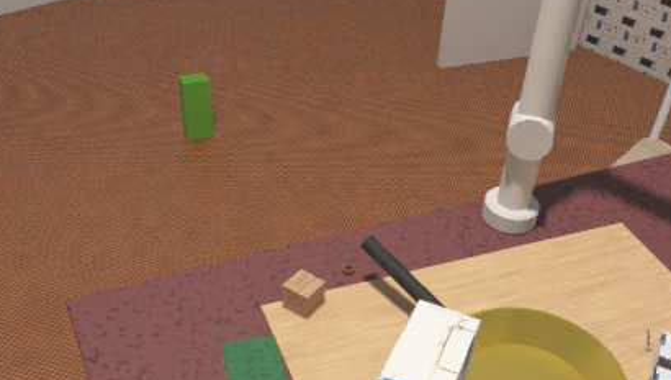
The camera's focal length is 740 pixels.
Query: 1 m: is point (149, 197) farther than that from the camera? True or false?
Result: True
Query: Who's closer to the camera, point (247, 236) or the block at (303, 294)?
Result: The block at (303, 294)
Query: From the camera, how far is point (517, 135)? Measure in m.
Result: Around 1.02 m
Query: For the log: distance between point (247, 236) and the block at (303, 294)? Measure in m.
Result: Around 1.53 m
